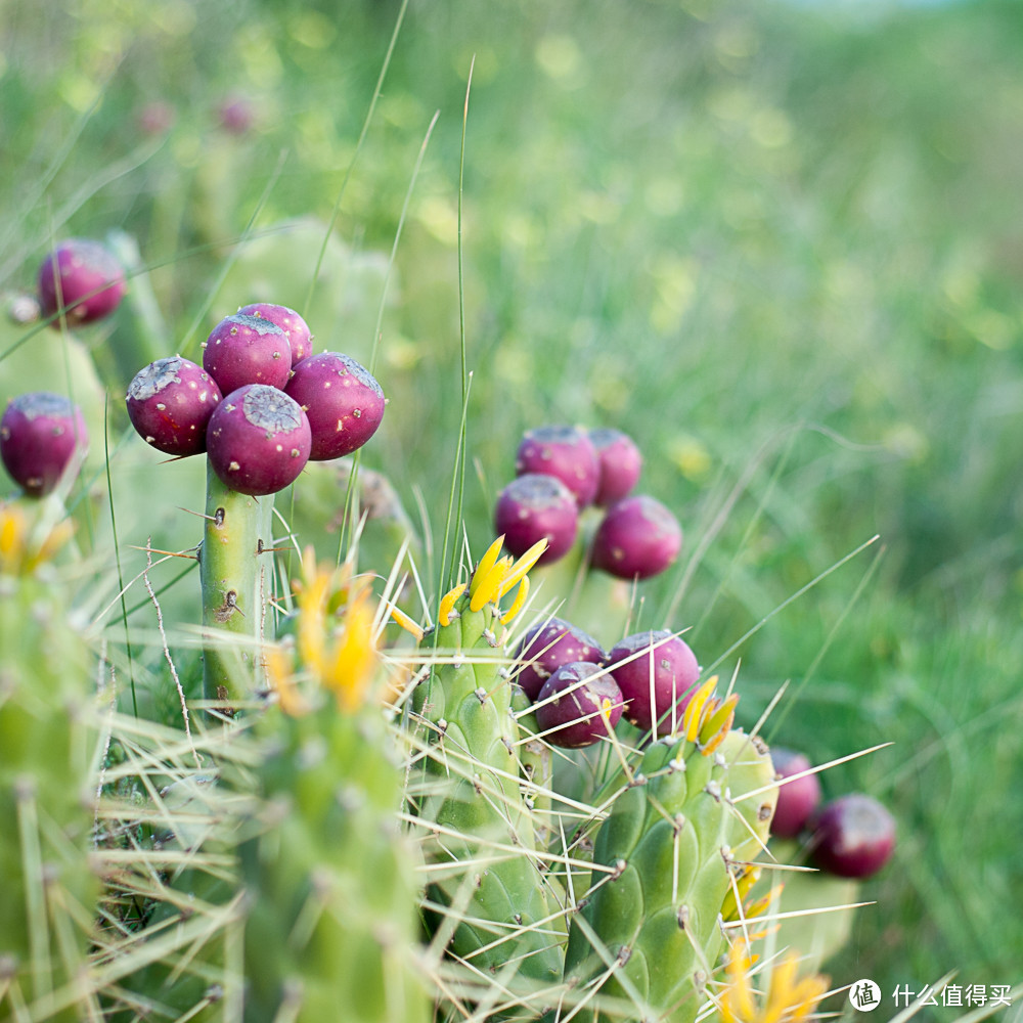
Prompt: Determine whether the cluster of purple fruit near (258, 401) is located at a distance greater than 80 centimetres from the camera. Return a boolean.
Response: false

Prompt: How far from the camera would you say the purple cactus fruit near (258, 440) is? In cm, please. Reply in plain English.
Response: Its depth is about 50.4 centimetres.

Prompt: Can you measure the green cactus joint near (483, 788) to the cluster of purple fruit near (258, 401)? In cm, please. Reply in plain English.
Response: Best guess: 15.6 centimetres.

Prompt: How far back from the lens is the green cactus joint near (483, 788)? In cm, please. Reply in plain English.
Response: 52.2 centimetres.

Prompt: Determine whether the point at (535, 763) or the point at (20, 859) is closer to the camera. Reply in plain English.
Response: The point at (20, 859).

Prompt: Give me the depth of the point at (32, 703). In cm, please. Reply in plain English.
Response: Close to 41.9 centimetres.

